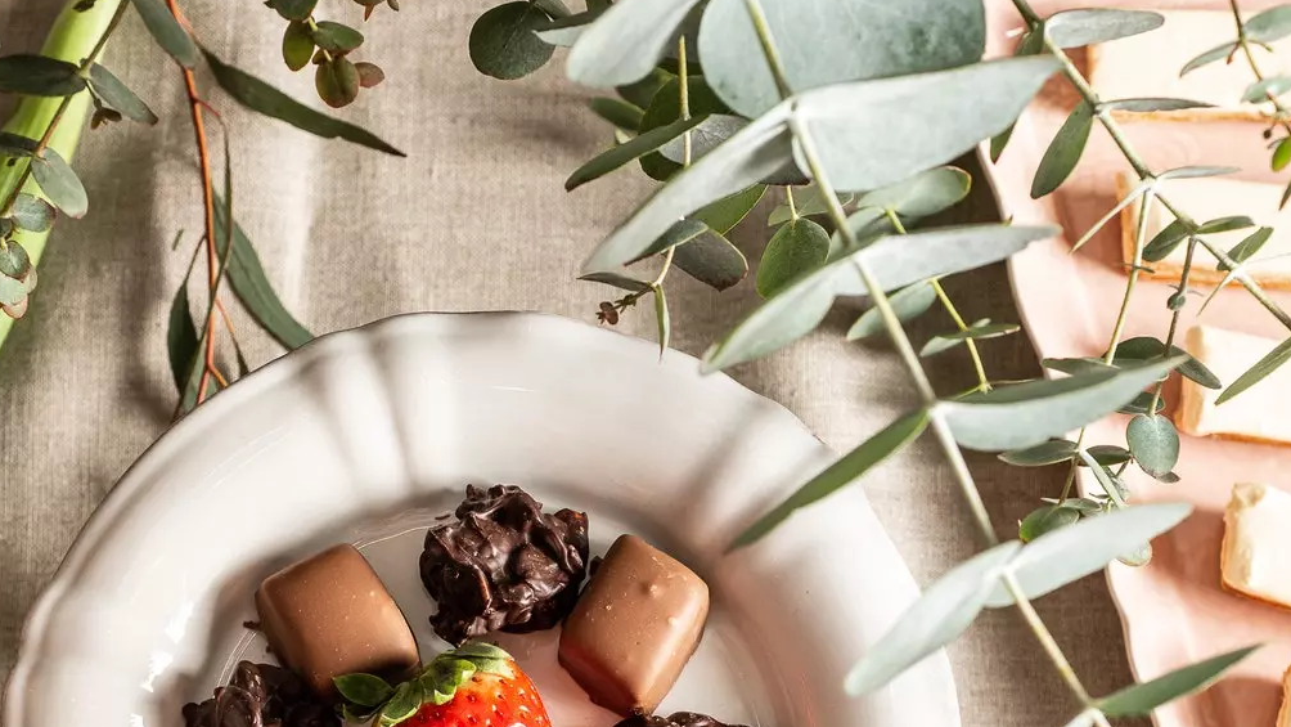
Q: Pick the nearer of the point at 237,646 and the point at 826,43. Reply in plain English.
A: In the depth comparison of the point at 237,646 and the point at 826,43, the closer one is the point at 826,43.
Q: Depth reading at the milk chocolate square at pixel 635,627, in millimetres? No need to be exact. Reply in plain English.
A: The depth of the milk chocolate square at pixel 635,627 is 464 mm.
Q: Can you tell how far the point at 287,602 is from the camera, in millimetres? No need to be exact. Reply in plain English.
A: In this image, the depth of the point at 287,602 is roughly 465 mm.
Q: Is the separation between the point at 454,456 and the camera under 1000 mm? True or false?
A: True
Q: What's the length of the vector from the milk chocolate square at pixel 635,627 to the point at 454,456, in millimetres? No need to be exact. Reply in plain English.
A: Taking depth into account, the milk chocolate square at pixel 635,627 and the point at 454,456 are 61 mm apart.
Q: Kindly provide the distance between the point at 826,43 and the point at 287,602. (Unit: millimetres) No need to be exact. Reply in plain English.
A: Going straight from the point at 826,43 to the point at 287,602 covers 227 mm.
